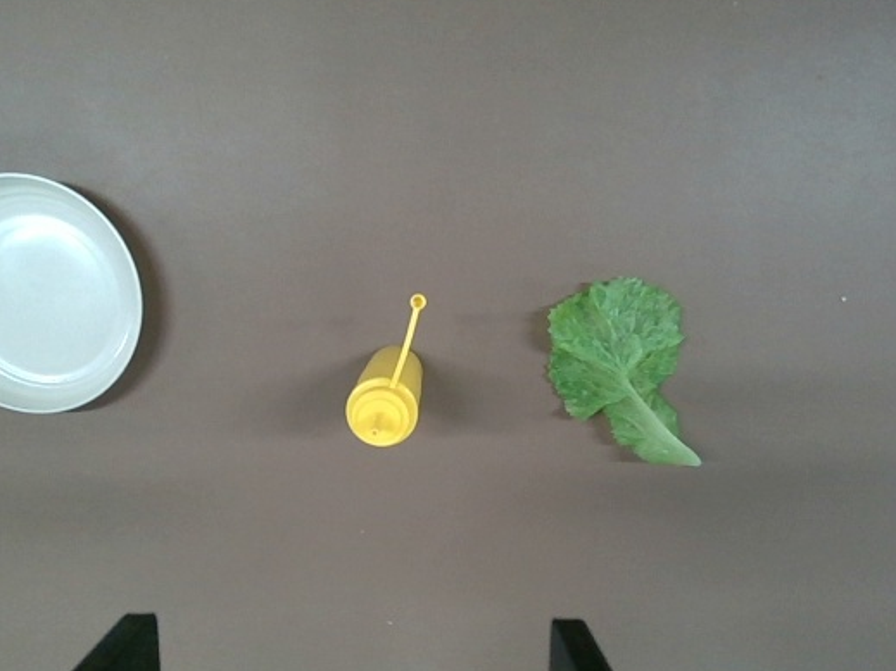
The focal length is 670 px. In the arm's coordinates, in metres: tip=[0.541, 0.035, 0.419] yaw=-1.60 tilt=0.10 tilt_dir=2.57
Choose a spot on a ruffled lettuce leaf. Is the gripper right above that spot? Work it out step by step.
Ruffled lettuce leaf: pixel (618, 357)
Going straight down, the gripper lands at: (404, 400)
Gap right in the picture ≈ 0.170 m
Gap up in the picture ≈ 0.007 m
Picture right, in the arm's axes = (cos(yaw), sin(yaw)) = (cos(-1.60), sin(-1.60)) = (-0.029, -1.000)
Picture up, in the arm's axes = (-sin(yaw), cos(yaw)) = (1.000, -0.029)
Move = gap right * picture right + gap up * picture up = 0.170 * (-0.029, -1.000) + 0.007 * (1.000, -0.029) = (0.002, -0.170) m
New position = tip + move = (0.541, 0.035) + (0.002, -0.170) = (0.543, -0.135) m
Length of the move = sqrt(0.002^2 + (-0.170)^2) = 0.170 m
Lined up (within 0.02 m)? 0.170 >= 0.02, so no
